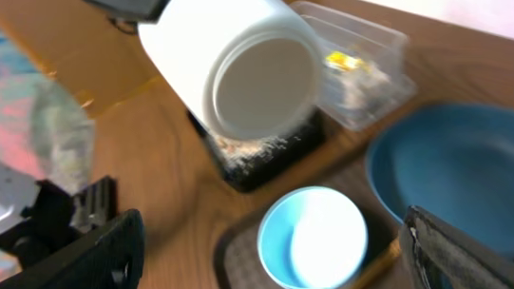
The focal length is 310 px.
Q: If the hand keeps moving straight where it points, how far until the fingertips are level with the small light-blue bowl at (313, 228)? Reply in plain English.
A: Looks like 22.5 centimeters.
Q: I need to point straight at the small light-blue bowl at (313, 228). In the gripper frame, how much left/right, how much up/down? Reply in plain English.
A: Shift 5.7 centimeters to the right and 21.1 centimeters down.
